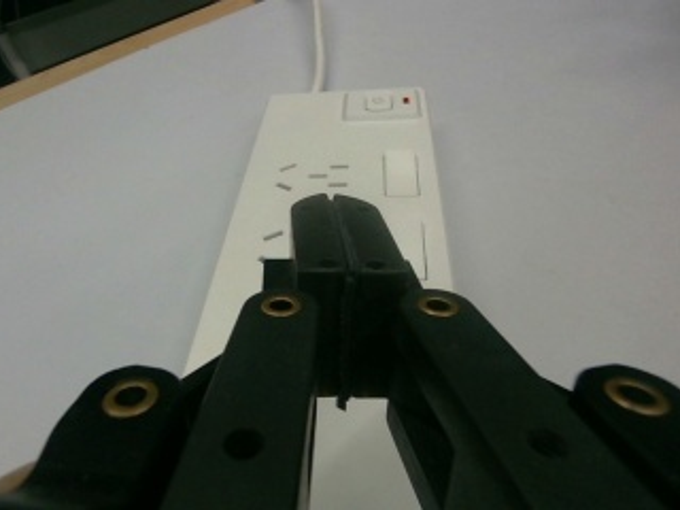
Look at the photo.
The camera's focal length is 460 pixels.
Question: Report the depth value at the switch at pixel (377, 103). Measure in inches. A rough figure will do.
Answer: About 10 in from the camera.

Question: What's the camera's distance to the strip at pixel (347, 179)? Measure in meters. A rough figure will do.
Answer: It's roughly 0.20 m from the lens.

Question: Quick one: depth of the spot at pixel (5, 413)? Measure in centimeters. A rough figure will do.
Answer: It's roughly 16 cm from the lens.

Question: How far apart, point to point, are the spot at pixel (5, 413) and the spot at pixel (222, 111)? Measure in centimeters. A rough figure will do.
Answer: Somewhere around 22 cm.

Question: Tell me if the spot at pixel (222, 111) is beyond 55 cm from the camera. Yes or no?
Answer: no

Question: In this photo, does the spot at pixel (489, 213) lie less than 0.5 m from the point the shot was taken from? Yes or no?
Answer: yes

